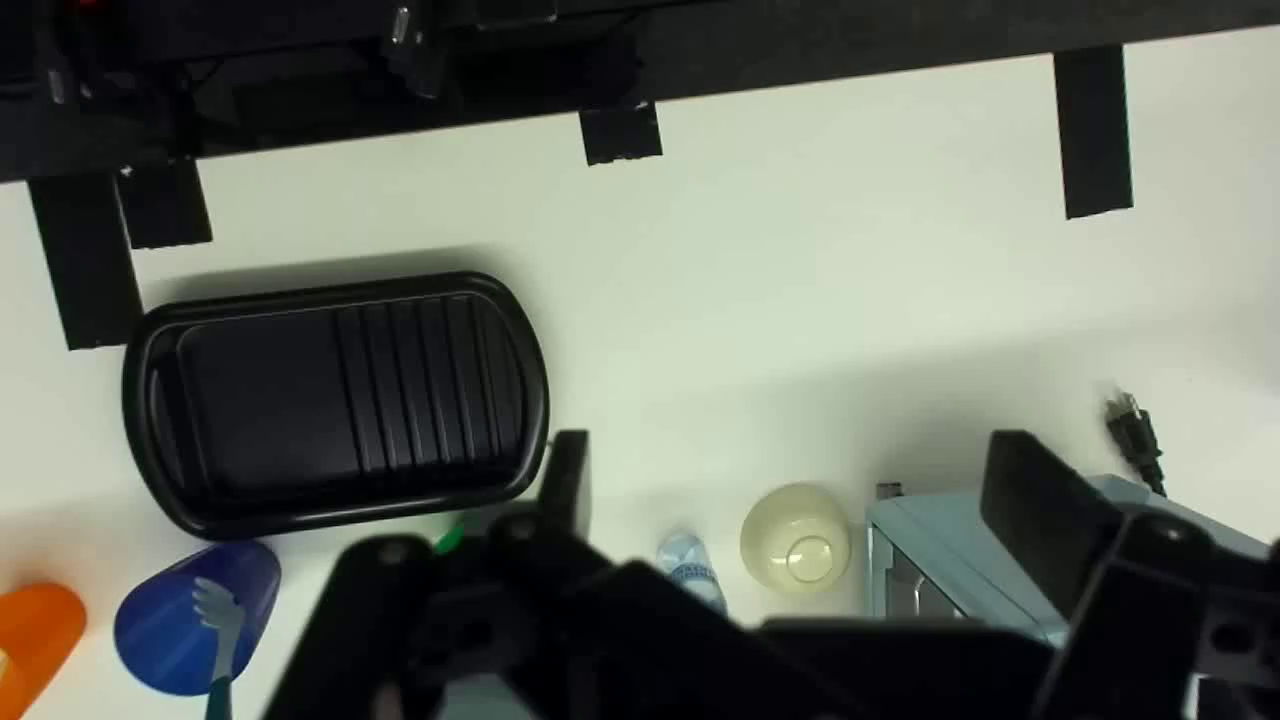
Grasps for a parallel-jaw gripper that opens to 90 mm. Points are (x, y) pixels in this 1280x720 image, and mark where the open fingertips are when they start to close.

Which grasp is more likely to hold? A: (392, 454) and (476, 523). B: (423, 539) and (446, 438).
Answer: A

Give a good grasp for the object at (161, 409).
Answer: [[364, 471], [374, 526]]

